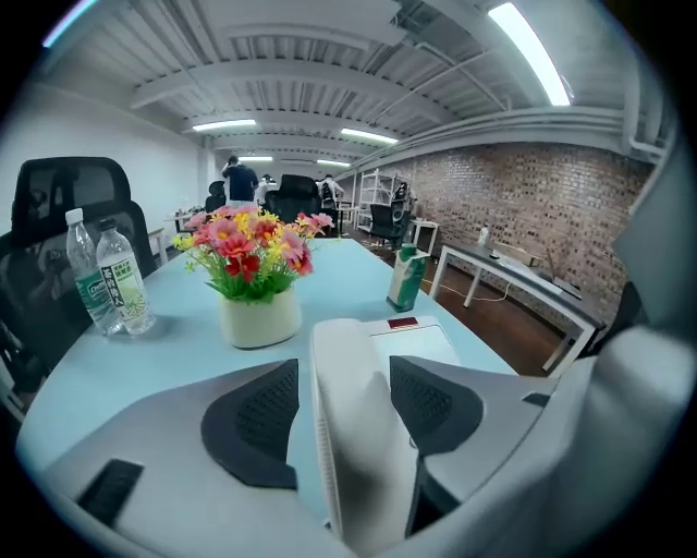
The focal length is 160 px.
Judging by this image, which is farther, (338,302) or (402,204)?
(402,204)

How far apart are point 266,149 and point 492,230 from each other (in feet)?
20.28

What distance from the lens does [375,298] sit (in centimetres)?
36.0

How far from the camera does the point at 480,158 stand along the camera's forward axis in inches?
78.57

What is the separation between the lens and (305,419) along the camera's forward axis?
0.441 ft

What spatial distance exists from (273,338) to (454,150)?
403.5 centimetres

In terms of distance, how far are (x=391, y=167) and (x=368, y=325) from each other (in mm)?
5499

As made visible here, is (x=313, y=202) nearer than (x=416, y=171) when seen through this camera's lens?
Yes

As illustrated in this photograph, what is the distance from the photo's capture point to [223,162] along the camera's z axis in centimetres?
360.3

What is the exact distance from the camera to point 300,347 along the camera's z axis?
221 mm

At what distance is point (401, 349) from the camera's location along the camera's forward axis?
15.5 centimetres

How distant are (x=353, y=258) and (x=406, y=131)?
4585 mm

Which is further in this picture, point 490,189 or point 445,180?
point 445,180

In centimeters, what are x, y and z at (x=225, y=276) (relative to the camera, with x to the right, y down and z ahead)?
(-13.3, 0.0, 15.6)

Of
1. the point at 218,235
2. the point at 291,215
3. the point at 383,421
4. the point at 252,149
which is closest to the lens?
the point at 383,421

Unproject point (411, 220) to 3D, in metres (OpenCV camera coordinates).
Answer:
(1.280, -1.118, 3.106)

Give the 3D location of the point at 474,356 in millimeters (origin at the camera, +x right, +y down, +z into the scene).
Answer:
(209, 134, 216)

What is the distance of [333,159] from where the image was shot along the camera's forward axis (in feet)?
16.07

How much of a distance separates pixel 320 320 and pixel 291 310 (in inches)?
2.64

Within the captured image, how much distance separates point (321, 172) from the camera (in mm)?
4983

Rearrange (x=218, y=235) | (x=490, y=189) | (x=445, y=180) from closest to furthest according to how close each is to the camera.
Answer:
1. (x=218, y=235)
2. (x=490, y=189)
3. (x=445, y=180)

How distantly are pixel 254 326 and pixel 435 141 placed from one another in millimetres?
4286

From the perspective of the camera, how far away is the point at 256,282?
6.65 inches
